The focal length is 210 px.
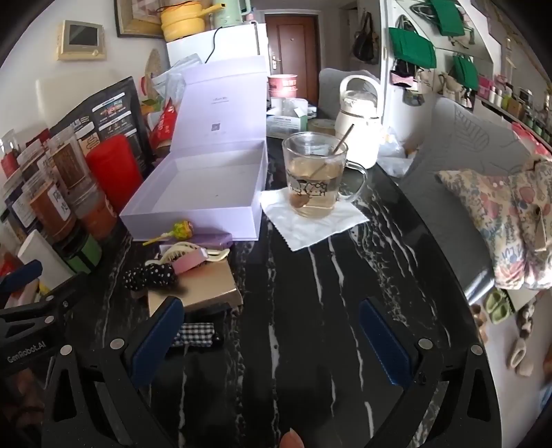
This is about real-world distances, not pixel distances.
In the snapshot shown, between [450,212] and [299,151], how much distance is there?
36.8 cm

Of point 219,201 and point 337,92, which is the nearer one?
point 219,201

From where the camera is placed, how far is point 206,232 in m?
0.287

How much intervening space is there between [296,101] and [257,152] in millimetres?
199

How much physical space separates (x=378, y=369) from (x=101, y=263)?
0.432 meters

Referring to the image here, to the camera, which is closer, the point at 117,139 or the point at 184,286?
the point at 184,286

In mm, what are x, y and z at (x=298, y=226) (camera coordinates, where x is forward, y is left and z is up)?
(303, -38, 12)

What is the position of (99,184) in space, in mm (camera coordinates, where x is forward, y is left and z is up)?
(285, 313, 92)

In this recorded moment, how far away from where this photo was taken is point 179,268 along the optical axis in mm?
213

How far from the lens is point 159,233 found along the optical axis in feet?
0.969

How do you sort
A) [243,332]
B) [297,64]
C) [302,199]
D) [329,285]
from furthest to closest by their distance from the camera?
1. [297,64]
2. [302,199]
3. [329,285]
4. [243,332]

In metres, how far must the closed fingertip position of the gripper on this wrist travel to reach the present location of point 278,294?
0.110

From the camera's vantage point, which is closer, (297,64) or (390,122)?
(390,122)

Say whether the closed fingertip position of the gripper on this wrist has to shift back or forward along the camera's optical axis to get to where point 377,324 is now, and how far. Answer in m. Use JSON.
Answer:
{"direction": "back", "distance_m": 0.047}

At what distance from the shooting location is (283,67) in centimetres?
284.0

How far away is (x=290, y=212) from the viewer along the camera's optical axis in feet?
1.064

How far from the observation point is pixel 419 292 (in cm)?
21.2

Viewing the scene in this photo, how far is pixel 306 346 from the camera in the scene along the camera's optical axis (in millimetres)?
190

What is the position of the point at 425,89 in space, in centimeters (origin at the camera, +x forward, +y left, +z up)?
(123.0, -143.5, 135.9)

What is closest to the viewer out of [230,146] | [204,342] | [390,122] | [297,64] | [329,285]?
[204,342]

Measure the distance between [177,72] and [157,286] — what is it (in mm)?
664

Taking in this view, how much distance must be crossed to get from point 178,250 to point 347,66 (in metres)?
3.226

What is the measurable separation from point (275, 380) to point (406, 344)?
0.151m

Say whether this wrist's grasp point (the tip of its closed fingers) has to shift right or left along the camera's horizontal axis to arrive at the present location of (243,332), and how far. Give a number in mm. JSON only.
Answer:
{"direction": "left", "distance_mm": 31}

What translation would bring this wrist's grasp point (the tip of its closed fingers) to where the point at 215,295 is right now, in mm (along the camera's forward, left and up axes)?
(68, 56, -22)

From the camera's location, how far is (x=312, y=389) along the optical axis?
0.159 metres

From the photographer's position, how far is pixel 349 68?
2.081 metres
